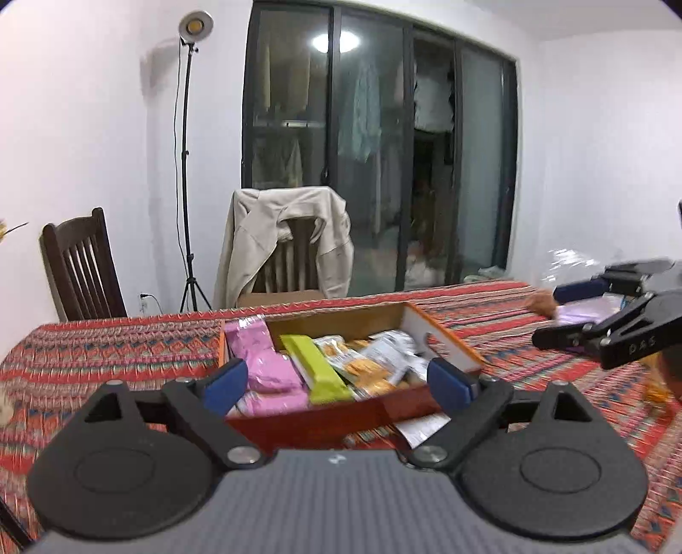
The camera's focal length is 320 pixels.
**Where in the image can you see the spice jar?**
no spice jar in this image

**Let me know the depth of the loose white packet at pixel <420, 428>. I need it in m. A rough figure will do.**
0.3

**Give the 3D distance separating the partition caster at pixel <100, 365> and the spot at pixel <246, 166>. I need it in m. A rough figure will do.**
can't see any partition caster

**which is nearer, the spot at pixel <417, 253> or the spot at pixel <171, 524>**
spot at pixel <171, 524>

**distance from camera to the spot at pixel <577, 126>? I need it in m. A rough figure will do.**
1.9

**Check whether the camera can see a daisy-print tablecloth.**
nope

